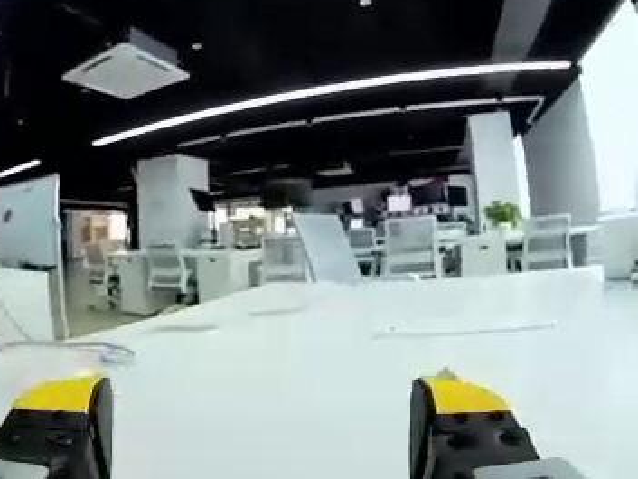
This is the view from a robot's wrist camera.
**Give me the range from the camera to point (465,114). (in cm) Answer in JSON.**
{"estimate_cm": 536}

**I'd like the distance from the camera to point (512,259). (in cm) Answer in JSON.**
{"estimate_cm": 309}

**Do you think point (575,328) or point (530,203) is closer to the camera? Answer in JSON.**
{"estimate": "point (575,328)"}

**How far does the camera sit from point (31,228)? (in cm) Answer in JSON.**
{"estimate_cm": 205}

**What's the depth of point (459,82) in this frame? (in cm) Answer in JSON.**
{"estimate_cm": 445}

